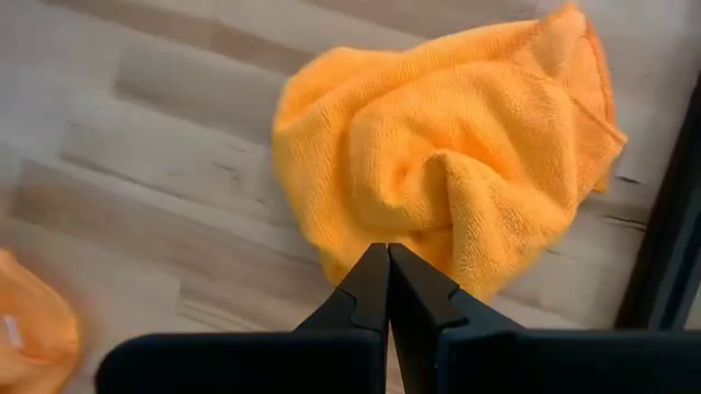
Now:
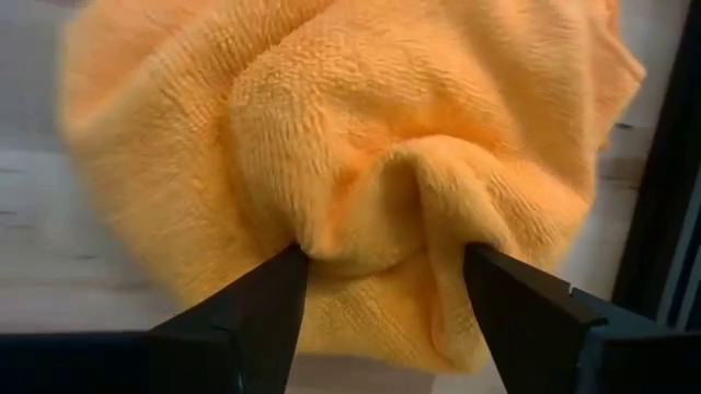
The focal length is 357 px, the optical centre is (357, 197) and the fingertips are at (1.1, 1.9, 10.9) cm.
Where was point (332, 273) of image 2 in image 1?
[393, 223]
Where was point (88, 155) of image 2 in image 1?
[281, 142]
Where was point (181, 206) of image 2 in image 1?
[317, 172]
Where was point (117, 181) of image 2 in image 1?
[291, 155]
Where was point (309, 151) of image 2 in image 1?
[387, 146]
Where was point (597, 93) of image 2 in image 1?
[582, 147]
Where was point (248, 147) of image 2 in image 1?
[355, 141]
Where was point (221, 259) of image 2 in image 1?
[329, 204]
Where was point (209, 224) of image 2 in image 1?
[328, 183]
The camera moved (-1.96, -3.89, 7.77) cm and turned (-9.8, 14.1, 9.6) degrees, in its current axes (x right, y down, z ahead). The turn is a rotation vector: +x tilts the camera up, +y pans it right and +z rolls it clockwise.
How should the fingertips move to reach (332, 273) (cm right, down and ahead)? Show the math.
Same point in image 1: (393, 223)
Lens distortion: small
Corrected for the turn = (393, 223) rotated by (9.8, -14.1, -9.6) degrees = (304, 163)
Shift in y = 163 - 273 = -110 px
Pixels from centre = 163 - 197 = -34 px
Depth = (focal length * move down - pixels from centre * move ahead) / shift = (357 * (-3.89) - (-34) * 7.77) / (-110) = (-1388.73 - (-264.18)) / (-110) = -1124.55 / (-110) = 10.2 cm
Right of the camera = (x - centre x) * depth / focal length = (332 - 357) * 10.2 / 357 = -0.7 cm
Down from the camera = (y - centre y) * depth / focal length = (273 - 197) * 10.2 / 357 = 2.2 cm
Offset = (right, down, depth) - fingertips = (-0.7, 2.2, 10.2) - (1.1, 1.9, 10.9) = (-1.8, 0.3, -0.7) cm
Between the fingers? yes
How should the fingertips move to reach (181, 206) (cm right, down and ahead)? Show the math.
Same point in image 1: (317, 172)
Lens distortion: small
Corrected for the turn = (317, 172) rotated by (9.8, -14.1, -9.6) degrees = (212, 121)
Shift in y = 121 - 206 = -85 px
Pixels from centre = 121 - 197 = -76 px
Depth = (focal length * move down - pixels from centre * move ahead) / shift = (357 * (-3.89) - (-76) * 7.77) / (-85) = (-1388.73 - (-590.52)) / (-85) = -798.21 / (-85) = 9.4 cm
Right of the camera = (x - centre x) * depth / focal length = (181 - 357) * 9.4 / 357 = -4.6 cm
Down from the camera = (y - centre y) * depth / focal length = (206 - 197) * 9.4 / 357 = 0.2 cm
Offset = (right, down, depth) - fingertips = (-4.6, 0.2, 9.4) - (1.1, 1.9, 10.9) = (-5.7, -1.7, -1.5) cm
Between the fingers? no
